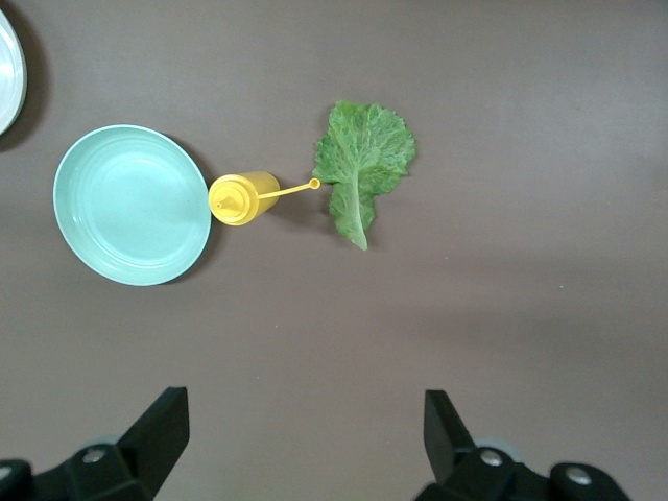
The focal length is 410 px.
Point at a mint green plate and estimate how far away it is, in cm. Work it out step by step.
Position in the image: (130, 195)
Edge pixels: (73, 146), (191, 264)
Apparent size = sqrt((191 - 73)^2 + (264 - 146)^2) = 167 px
True size: about 19.9 cm
Depth = focal length * true size / apparent size = 410 * 19.9 / 167 = 48.9 cm
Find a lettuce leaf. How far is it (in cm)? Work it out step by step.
Position in the image: (365, 150)
Edge pixels: (330, 213), (386, 110)
Apparent size = sqrt((386 - 330)^2 + (213 - 110)^2) = 117 px
True size: about 14.0 cm
Depth = focal length * true size / apparent size = 410 * 14.0 / 117 = 49.1 cm
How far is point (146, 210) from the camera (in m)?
0.52
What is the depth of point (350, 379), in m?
0.56
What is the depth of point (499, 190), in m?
0.50
